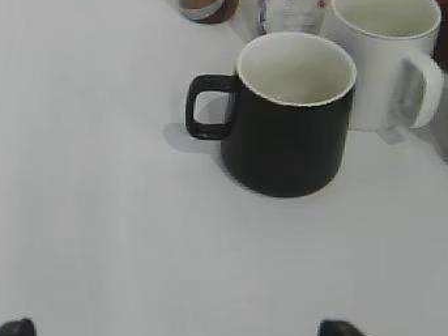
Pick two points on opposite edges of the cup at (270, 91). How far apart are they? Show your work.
True size ≈ 11.2 cm
Edges: (254, 188), (281, 32)
Size in the image = sqrt((281 - 254)^2 + (188 - 32)^2) = 158 px
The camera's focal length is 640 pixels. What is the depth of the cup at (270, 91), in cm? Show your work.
Depth = focal length * true size / size in the image = 640 * 11.2 / 158 = 45.4 cm
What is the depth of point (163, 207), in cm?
45.2
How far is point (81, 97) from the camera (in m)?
0.538
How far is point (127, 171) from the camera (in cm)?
47.7
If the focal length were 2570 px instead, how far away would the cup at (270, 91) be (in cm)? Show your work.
Depth = focal length * true size / size in the image = 2570 * 11.2 / 158 = 182.2 cm
